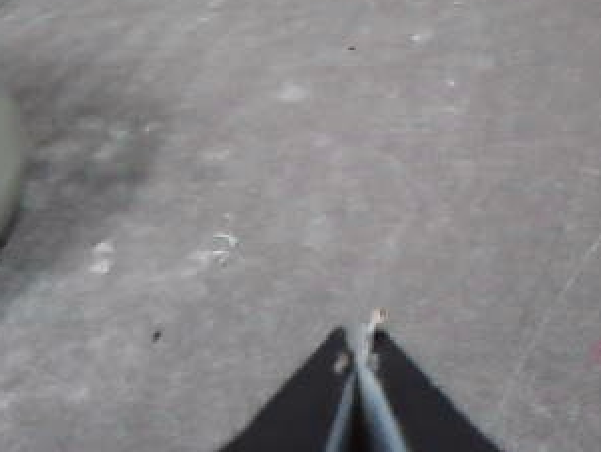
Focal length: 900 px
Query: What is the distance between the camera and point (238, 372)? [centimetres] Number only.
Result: 31.2
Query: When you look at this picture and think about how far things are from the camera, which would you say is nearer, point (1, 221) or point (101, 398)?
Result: point (101, 398)
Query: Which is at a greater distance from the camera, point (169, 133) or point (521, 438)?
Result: point (169, 133)
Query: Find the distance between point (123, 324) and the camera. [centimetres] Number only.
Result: 34.5
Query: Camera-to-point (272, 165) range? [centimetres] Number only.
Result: 42.0
